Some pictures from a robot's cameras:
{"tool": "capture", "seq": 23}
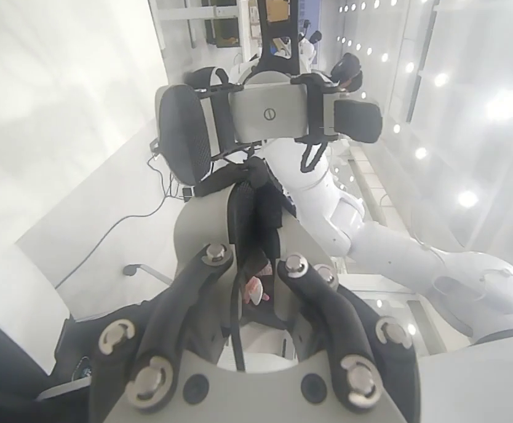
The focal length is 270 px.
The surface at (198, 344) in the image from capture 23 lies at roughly 8 cm from the camera.
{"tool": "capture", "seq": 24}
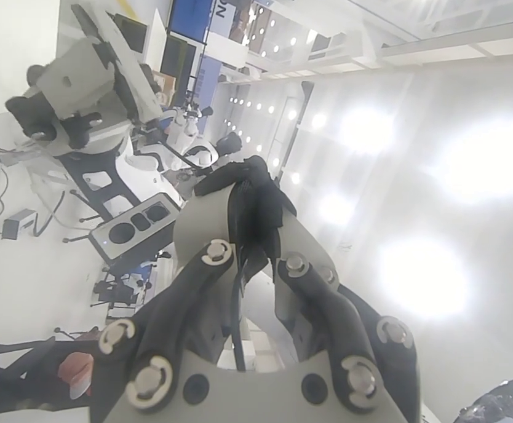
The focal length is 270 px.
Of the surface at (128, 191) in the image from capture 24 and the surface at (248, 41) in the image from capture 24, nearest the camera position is the surface at (128, 191) in the image from capture 24.
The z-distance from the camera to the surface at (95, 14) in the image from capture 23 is 32 cm.
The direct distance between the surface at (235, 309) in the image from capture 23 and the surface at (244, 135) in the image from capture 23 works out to 14 cm.
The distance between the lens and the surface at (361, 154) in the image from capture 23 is 672 cm.
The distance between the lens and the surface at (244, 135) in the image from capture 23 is 20 cm.
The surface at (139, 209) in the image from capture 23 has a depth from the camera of 162 cm.
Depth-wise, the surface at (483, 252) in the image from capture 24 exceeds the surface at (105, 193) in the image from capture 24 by 347 cm.
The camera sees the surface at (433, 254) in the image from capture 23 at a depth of 49 cm.
